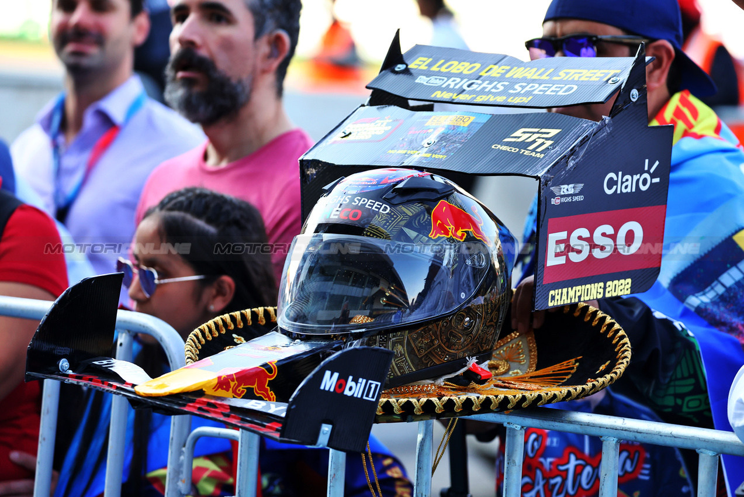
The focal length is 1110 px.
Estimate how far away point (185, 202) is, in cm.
199.8
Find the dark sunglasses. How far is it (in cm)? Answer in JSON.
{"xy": [575, 44], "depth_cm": 158.5}
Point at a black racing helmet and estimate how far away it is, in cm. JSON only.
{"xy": [400, 272], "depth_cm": 124.5}
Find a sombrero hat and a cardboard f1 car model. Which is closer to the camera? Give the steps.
Sombrero hat: at (512, 362), depth ≈ 140.8 cm
Cardboard f1 car model: at (419, 261), depth ≈ 125.4 cm
Comparison: 125.4 < 140.8
Closer: cardboard f1 car model
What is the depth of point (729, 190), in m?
1.545
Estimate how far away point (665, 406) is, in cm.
150.1
